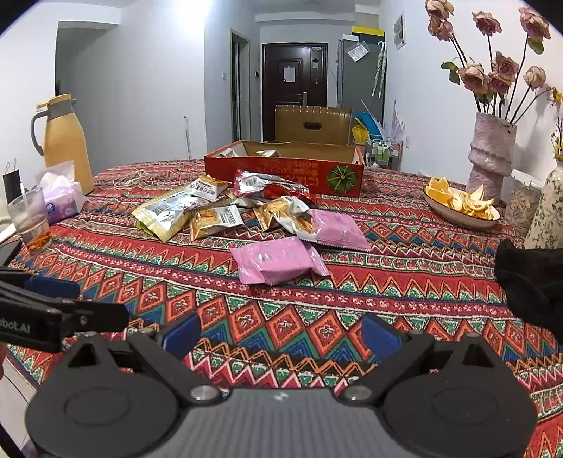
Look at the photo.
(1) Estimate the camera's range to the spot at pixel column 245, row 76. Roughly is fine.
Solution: 3.4m
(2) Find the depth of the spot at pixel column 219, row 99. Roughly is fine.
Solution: 2.7m
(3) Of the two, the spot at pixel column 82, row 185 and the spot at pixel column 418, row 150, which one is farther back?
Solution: the spot at pixel column 418, row 150
